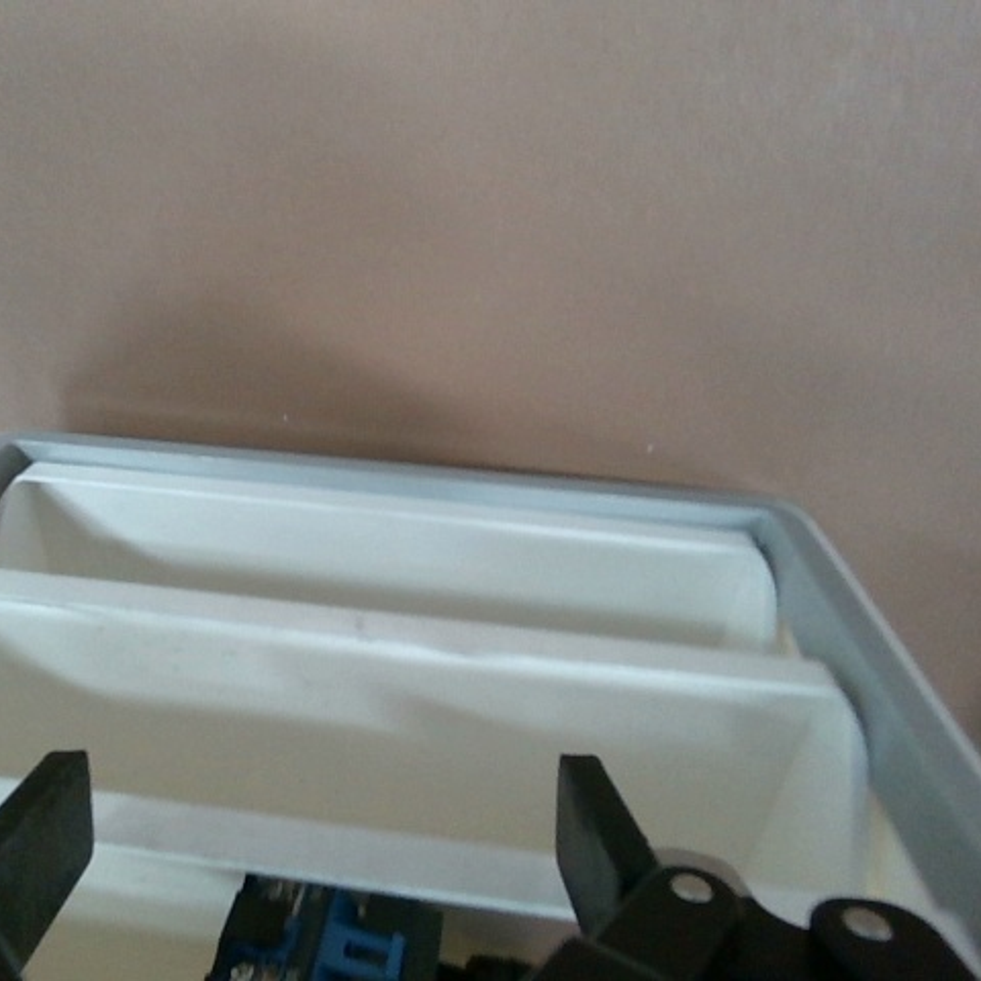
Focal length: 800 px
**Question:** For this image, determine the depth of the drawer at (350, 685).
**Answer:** 20.6 centimeters

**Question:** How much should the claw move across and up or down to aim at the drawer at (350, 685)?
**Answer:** 0.4 centimeters to the right, 1.0 centimeters up

